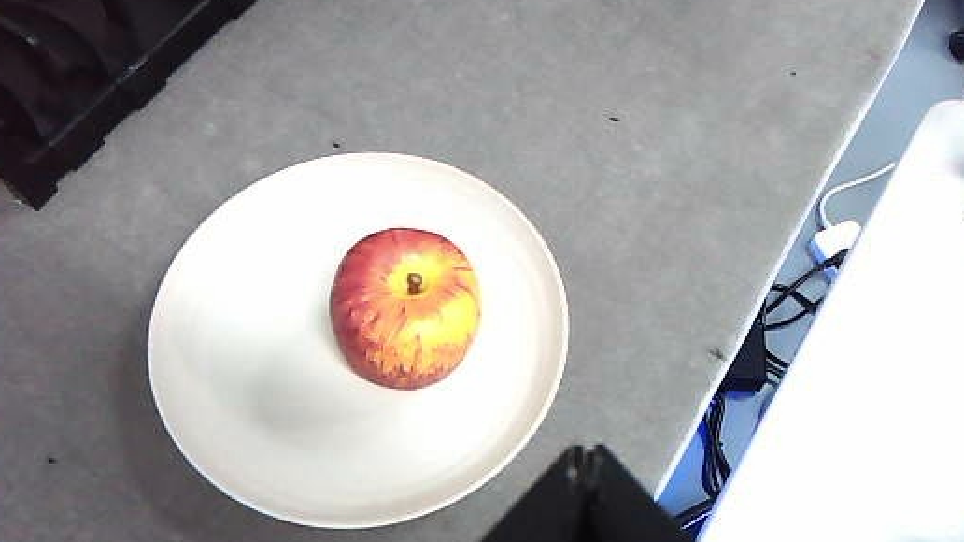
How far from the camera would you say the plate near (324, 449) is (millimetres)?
411 mm

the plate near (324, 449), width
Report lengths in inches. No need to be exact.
8 in

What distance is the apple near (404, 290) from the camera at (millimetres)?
406 mm

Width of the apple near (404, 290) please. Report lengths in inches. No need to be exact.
3 in

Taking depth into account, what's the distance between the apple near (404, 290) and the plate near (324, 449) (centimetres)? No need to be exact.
9 cm

